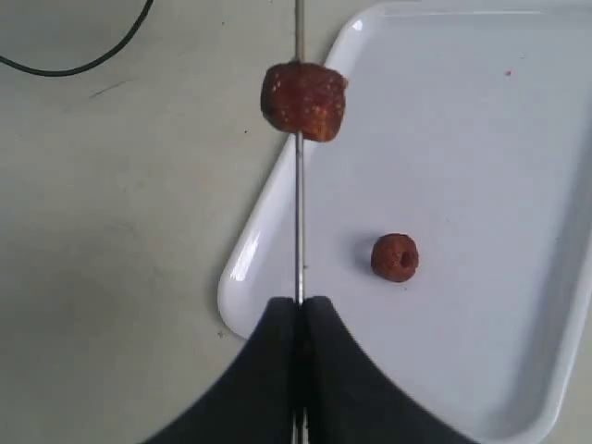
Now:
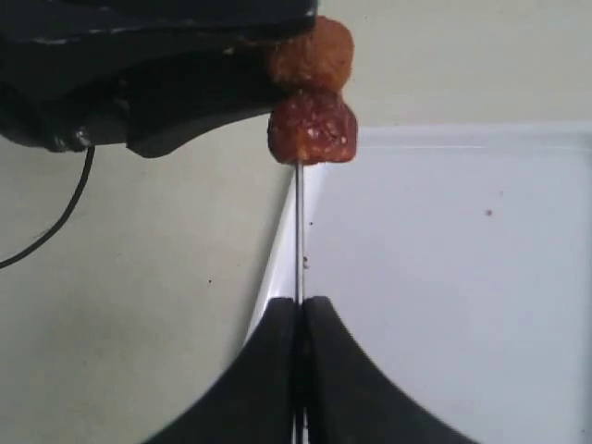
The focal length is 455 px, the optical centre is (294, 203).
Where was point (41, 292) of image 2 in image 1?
[92, 136]
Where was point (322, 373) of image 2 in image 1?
on the gripper
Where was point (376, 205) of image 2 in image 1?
[406, 68]
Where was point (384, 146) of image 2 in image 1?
[423, 19]
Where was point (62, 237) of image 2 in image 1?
[115, 93]
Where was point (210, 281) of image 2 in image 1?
[246, 129]
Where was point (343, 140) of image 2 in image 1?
moved
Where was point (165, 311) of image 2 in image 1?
[202, 151]
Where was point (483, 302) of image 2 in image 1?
[488, 142]
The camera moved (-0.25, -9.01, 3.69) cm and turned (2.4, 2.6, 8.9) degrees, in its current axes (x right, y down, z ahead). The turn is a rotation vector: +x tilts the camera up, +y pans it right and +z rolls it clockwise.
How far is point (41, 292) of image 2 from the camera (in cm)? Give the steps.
In image 1: (92, 136)
Lens distortion: small
With the camera's turn undone = (92, 136) rotated by (-2.4, -2.6, -8.9) degrees = (61, 188)
Parallax in y = 188 - 292 = -104 px
Pixels from centre = 188 - 203 = -15 px
Depth = (focal length * move down - pixels from centre * move ahead) / parallax = (455 * (-9.01) - (-15) * 3.69) / (-104) = (-4099.55 - (-55.35)) / (-104) = -4044.2 / (-104) = 38.9 cm
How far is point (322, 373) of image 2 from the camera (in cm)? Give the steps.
In image 1: it moves with the camera, so can't triangulate
Depth by eye ~ 8.1 cm
